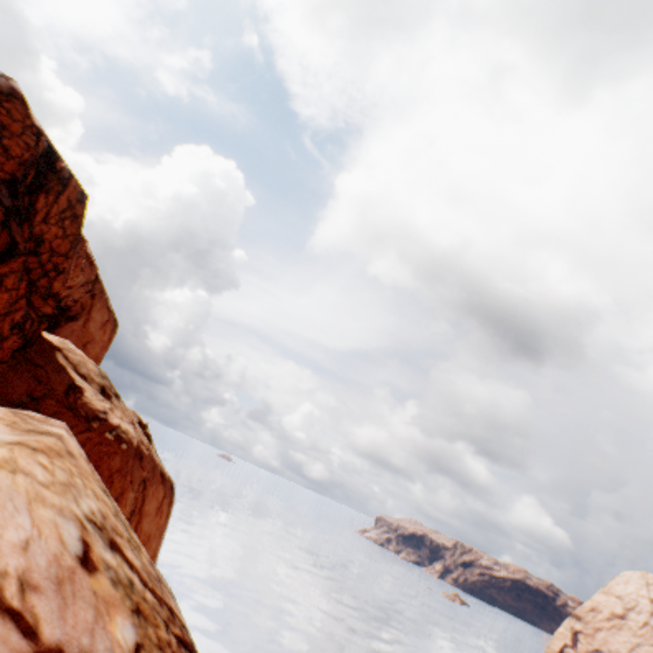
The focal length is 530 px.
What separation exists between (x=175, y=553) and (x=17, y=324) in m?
66.8

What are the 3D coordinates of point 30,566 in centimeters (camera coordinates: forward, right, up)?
(498, -287, -229)

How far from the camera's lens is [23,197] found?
14.1 m

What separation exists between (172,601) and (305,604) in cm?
7766

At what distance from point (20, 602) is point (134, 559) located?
2.79 m

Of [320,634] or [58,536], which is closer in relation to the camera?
[58,536]

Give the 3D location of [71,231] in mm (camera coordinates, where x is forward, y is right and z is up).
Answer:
(17046, -8689, 3257)

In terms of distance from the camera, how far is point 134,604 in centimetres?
631

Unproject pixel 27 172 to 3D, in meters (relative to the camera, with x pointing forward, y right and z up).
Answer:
(13.47, -8.17, 4.22)

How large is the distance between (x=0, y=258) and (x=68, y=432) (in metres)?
6.29

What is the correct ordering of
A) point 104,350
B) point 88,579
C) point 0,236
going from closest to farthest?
point 88,579 < point 0,236 < point 104,350

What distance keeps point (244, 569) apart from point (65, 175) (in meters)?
77.4

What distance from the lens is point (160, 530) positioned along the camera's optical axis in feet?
90.1

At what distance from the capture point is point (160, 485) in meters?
26.5

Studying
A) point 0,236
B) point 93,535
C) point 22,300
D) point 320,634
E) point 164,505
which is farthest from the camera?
point 320,634

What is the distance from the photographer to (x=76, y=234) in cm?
1732

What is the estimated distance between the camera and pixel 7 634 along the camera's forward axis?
4029 mm

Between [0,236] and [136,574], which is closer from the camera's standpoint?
[136,574]

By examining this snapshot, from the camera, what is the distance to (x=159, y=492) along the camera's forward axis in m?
26.3

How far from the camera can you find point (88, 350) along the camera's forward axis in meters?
35.7

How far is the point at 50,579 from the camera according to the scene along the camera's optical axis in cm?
512

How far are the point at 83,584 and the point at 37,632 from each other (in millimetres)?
1160

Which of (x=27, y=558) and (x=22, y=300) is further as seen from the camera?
(x=22, y=300)
